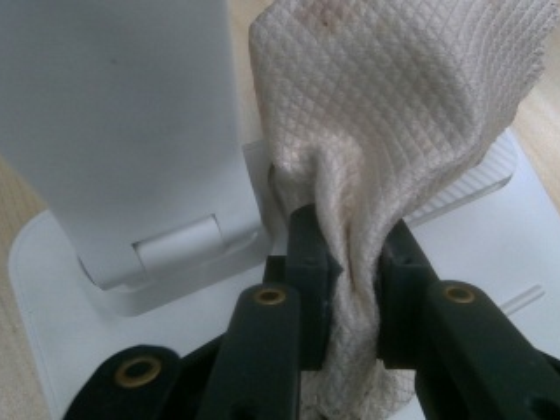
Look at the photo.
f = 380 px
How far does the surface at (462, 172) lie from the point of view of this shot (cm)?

I'd say 8 centimeters.

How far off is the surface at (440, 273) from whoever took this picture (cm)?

I'd estimate 12 centimeters.

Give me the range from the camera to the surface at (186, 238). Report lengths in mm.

Somewhere near 83 millimeters.

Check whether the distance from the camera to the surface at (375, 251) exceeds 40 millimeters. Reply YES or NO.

YES

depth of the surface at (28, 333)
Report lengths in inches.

About 4 inches.

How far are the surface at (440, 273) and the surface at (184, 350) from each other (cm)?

Looks like 8 centimeters.

